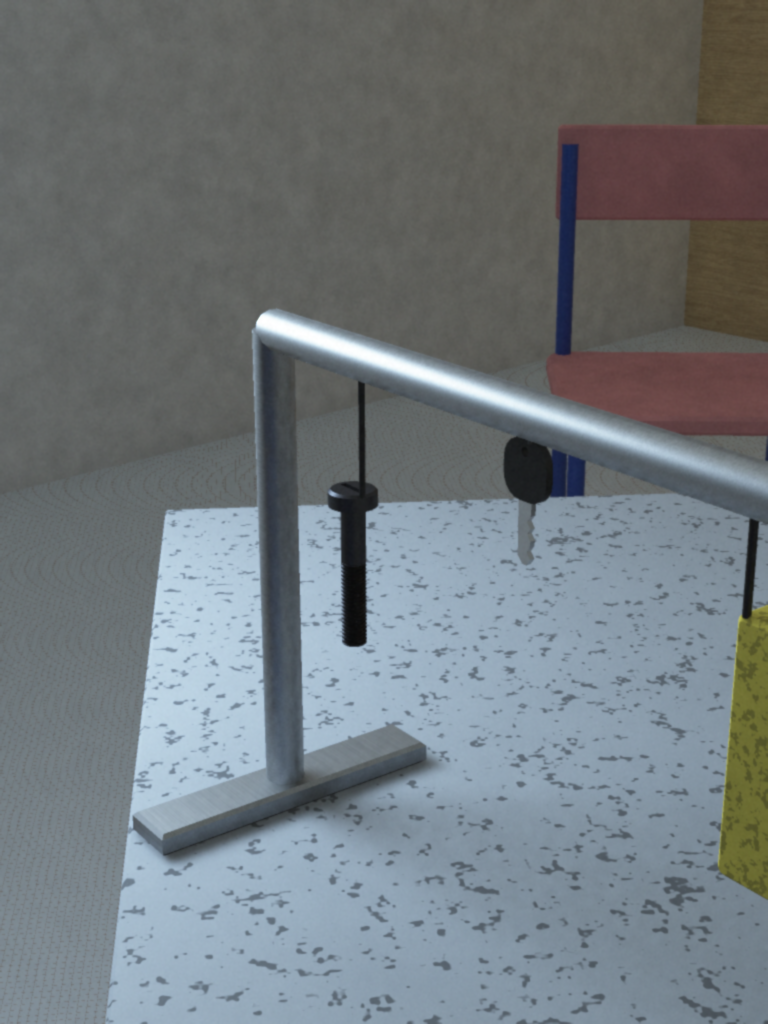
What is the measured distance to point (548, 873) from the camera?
74.6 centimetres

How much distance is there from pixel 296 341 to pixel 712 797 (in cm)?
32.3

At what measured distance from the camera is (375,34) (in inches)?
153.17

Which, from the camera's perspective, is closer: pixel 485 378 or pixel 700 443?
pixel 700 443

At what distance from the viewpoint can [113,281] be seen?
3.552 metres

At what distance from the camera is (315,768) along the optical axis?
818 mm

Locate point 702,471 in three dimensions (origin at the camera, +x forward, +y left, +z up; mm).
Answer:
(519, -104, 13)

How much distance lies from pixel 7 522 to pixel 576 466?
1403 millimetres

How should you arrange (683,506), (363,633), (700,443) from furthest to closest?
(683,506) > (363,633) > (700,443)

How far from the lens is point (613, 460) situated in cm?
55.2

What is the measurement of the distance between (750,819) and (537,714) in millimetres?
360

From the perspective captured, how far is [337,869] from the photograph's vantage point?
0.750m

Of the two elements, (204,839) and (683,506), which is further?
(683,506)

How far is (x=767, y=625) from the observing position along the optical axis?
52.1 cm

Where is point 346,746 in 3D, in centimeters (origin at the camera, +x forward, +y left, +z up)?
(84.0, 2.0, -12.5)

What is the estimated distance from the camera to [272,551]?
76.0 centimetres

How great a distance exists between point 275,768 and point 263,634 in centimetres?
7.2
